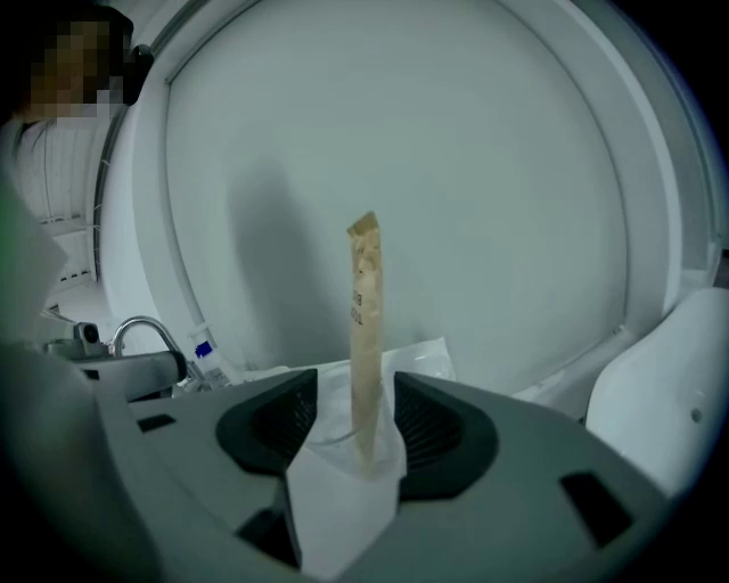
Which is the closer of the two, the spot at pixel (x=260, y=207) or the spot at pixel (x=382, y=205)?
A. the spot at pixel (x=382, y=205)
B. the spot at pixel (x=260, y=207)
=> A. the spot at pixel (x=382, y=205)
Pick the farther one: the spot at pixel (x=517, y=236) or the spot at pixel (x=205, y=246).
A. the spot at pixel (x=205, y=246)
B. the spot at pixel (x=517, y=236)
=> A. the spot at pixel (x=205, y=246)
What's farther from the viewpoint: the spot at pixel (x=388, y=182) or the spot at pixel (x=337, y=288)?
A. the spot at pixel (x=388, y=182)
B. the spot at pixel (x=337, y=288)
=> B. the spot at pixel (x=337, y=288)
How far is the spot at pixel (x=396, y=269) from where the picture was taken?
A. 330 millimeters
B. 464 millimeters
C. 652 millimeters
=> A. 330 millimeters
Estimate, in the real 3D scene, the distance from the spot at pixel (x=337, y=288) to the spot at pixel (x=396, y=269).
A. 86 millimeters
B. 198 millimeters
C. 57 millimeters
D. 131 millimeters
=> D. 131 millimeters
